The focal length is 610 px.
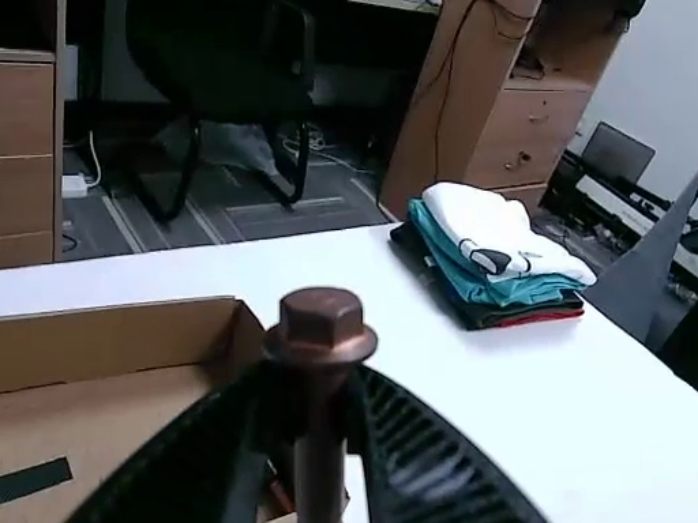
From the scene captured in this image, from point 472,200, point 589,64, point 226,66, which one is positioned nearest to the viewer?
point 472,200

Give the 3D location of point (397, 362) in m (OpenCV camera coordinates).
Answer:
(0.044, 0.092, 0.554)

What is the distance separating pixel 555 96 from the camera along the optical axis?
2.228 metres

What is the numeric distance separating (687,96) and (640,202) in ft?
1.517

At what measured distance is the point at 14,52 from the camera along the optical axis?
1302mm

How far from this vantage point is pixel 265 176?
97.66 inches

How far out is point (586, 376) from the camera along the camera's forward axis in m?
0.610

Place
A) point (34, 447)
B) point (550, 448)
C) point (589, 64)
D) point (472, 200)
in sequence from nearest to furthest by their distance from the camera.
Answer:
point (34, 447) < point (550, 448) < point (472, 200) < point (589, 64)

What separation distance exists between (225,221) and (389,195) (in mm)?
764

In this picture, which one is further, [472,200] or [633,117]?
[633,117]

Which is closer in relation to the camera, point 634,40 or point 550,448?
point 550,448

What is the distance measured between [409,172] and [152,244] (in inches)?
41.73

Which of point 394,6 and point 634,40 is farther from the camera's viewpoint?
point 634,40

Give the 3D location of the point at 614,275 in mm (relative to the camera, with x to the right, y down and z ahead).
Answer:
(679, 37, 1582)

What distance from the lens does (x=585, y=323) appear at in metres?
0.691

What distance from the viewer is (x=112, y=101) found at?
2.341 meters

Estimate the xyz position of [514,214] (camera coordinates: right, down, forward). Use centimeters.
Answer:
(19.8, -5.6, 73.7)

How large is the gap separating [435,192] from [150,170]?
1797 millimetres

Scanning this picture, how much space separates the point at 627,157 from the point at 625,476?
2555mm

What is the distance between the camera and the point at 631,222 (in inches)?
106.47

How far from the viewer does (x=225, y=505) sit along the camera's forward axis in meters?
0.086

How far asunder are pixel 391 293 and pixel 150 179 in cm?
178.9

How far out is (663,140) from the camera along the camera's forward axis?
8.582 ft
